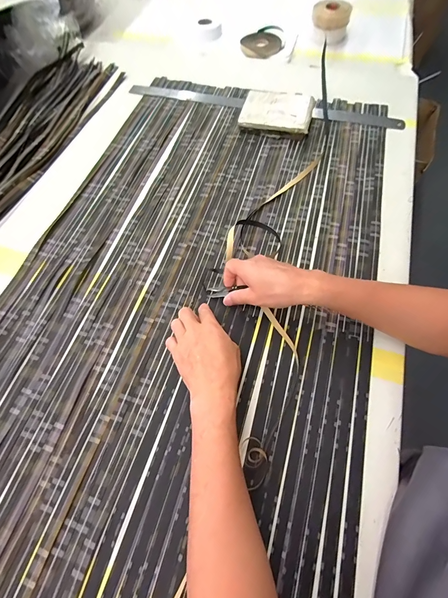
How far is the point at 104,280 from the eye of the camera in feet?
1.55

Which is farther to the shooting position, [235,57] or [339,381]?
[235,57]

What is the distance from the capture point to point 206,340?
0.35m

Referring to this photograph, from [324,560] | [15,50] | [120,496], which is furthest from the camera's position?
[15,50]

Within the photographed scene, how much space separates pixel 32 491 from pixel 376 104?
90.7 centimetres

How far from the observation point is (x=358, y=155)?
557mm

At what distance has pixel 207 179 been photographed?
0.56 meters

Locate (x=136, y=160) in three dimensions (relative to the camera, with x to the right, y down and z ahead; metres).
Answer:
(-0.180, -0.281, 0.586)

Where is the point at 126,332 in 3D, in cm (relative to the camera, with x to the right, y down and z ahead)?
(-14.7, 5.0, 43.2)

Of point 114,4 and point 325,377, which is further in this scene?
point 114,4

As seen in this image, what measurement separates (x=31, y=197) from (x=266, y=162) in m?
0.46

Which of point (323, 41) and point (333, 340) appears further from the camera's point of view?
point (323, 41)

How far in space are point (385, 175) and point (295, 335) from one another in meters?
0.36

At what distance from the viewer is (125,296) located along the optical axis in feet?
1.49

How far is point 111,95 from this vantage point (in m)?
0.68

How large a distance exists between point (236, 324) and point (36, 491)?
1.060 ft

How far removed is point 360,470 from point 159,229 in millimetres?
459

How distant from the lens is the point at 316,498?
0.33 metres

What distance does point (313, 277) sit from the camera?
0.36 meters

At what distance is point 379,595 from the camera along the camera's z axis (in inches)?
10.77

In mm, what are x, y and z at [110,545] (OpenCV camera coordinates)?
(-127, 275, 320)

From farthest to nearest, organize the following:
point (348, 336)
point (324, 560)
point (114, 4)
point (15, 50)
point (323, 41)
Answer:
point (114, 4) → point (323, 41) → point (15, 50) → point (348, 336) → point (324, 560)

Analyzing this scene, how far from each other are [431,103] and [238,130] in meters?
1.25
